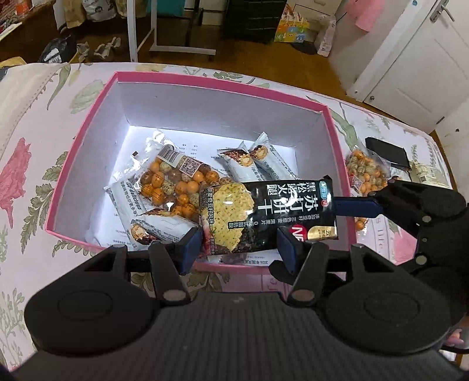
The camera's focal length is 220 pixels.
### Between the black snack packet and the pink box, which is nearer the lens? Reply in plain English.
Of the pink box and the black snack packet, the shallower in depth is the black snack packet.

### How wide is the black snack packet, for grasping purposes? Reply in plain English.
The black snack packet measures 5.2 centimeters across.

